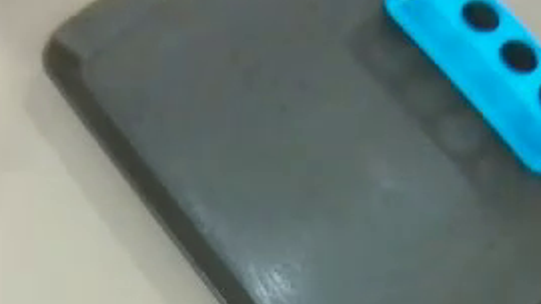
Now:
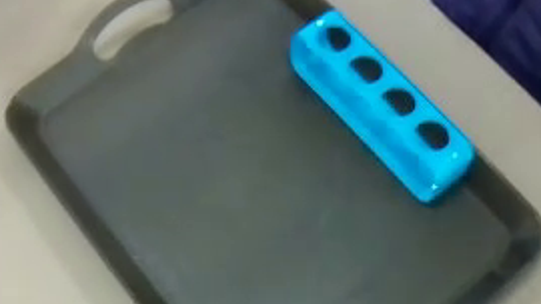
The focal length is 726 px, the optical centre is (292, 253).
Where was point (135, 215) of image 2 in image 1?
[202, 177]
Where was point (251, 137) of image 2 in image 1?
[338, 87]
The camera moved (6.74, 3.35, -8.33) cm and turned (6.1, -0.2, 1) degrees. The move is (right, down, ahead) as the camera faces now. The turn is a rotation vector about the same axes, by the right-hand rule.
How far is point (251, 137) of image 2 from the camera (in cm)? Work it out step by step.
Same point in image 1: (338, 87)
Lens distortion: small
Without the rotation = (338, 87) rotated by (-6.1, 0.2, -1) degrees = (337, 166)
Shift in x = 337 - 251 = 86 px
Pixels from centre = 337 - 292 = 45 px
Depth = (focal length × move right - pixels from centre × move ahead) / shift = (726 × 6.74 - 45 × (-8.33)) / 86 = (4893.24 - (-374.85)) / 86 = 5268.09 / 86 = 61.3 cm
